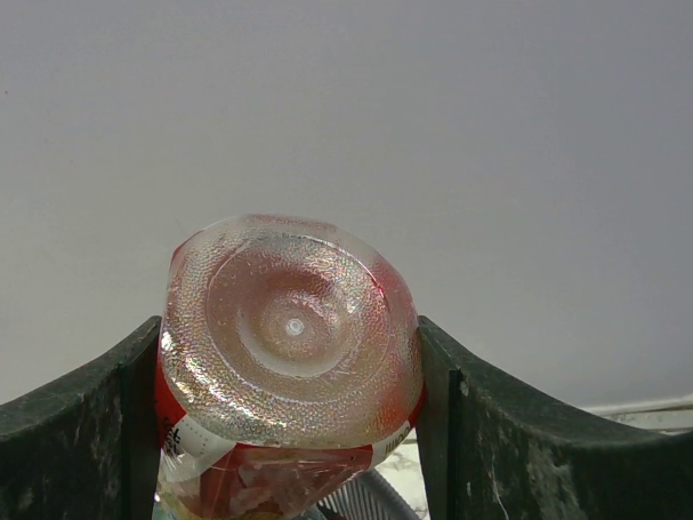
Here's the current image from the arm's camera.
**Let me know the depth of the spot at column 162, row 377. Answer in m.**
0.109 metres

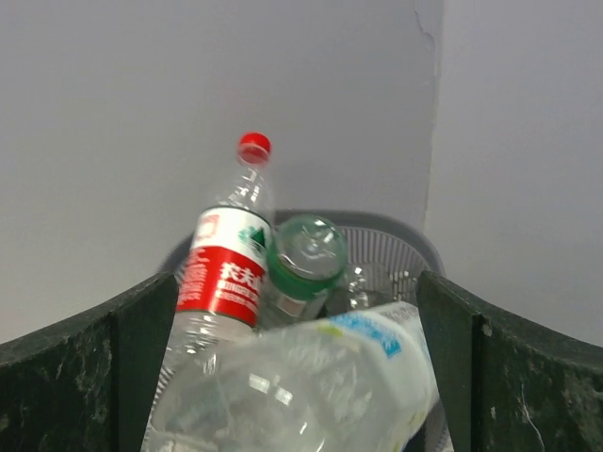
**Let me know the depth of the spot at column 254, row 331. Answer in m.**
0.309 metres

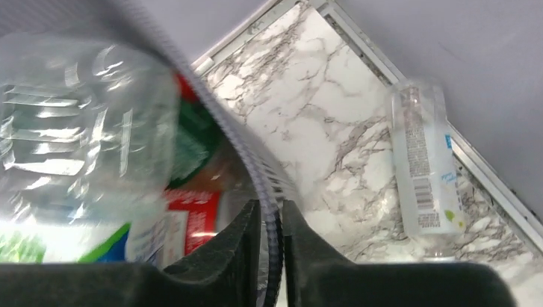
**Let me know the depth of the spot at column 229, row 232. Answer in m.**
0.103 metres

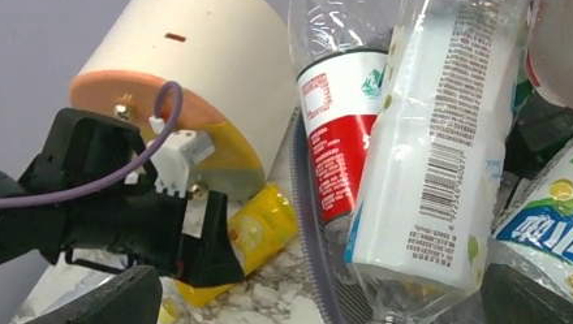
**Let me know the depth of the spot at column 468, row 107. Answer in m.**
0.239 metres

